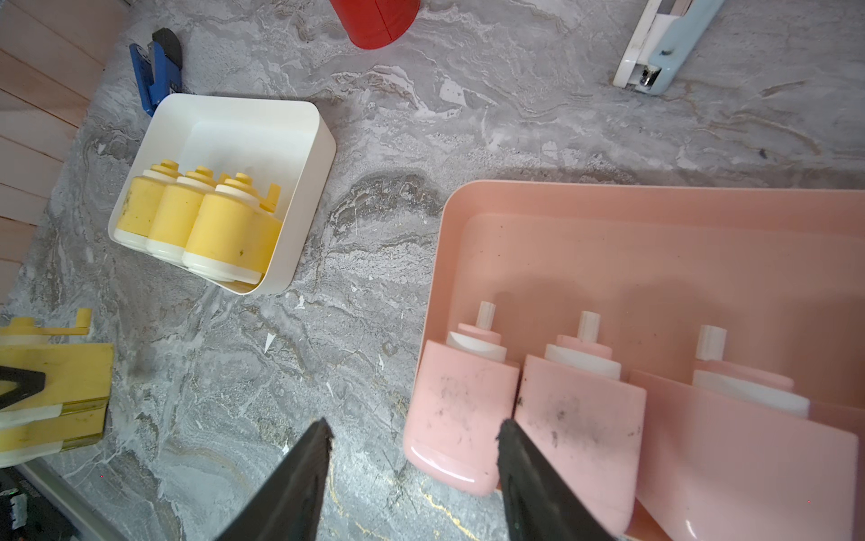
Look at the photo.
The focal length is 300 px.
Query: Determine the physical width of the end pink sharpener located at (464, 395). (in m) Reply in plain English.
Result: Measured across, the end pink sharpener located at (464, 395) comes to 0.052 m.
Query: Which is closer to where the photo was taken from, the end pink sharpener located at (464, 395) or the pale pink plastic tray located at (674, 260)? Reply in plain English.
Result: Comparing how far the end pink sharpener located at (464, 395) and the pale pink plastic tray located at (674, 260) are from the camera, the nearer is the end pink sharpener.
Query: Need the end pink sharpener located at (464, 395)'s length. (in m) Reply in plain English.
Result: The longest visible dimension of the end pink sharpener located at (464, 395) is 0.111 m.
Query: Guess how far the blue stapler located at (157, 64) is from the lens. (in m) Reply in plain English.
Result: Seen from the camera, the blue stapler located at (157, 64) lies at a depth of 0.437 m.
